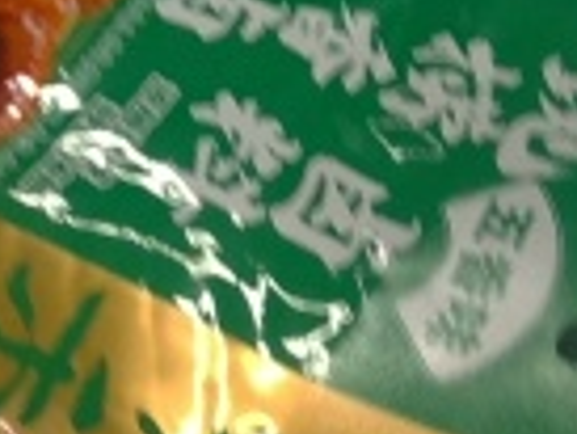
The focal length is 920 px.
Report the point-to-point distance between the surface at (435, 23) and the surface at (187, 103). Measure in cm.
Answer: 5.4 centimeters.
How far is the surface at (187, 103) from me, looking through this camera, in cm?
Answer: 18.3 centimeters.
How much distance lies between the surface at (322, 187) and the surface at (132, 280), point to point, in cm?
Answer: 3.8 centimeters.
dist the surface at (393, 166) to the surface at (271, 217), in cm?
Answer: 2.5 centimeters.
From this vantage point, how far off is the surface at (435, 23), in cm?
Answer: 19.1 centimeters.
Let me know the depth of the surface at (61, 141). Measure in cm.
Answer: 17.9 centimeters.
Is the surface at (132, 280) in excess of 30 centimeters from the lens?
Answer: No.
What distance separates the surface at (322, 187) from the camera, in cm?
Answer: 17.0 centimeters.
